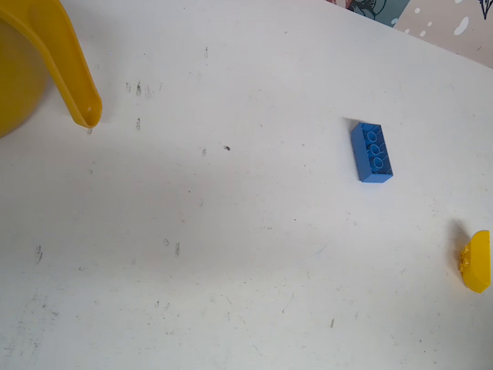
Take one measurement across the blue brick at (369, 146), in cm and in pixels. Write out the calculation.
Actual size ≈ 7.0 cm
Opposite edges: (364, 123), (377, 182)
Size in the image = √((377 - 364)² + (182 - 123)²) = 60 px
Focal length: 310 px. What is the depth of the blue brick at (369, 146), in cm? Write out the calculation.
Depth = focal length · actual size / size in the image = 310 · 7.0 / 60 = 36.2 cm
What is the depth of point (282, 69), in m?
0.369
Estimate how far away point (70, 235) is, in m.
0.238
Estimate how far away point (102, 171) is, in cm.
26.1
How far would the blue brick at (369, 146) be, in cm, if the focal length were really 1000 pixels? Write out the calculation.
Depth = focal length · actual size / size in the image = 1000 · 7.0 / 60 = 116.7 cm
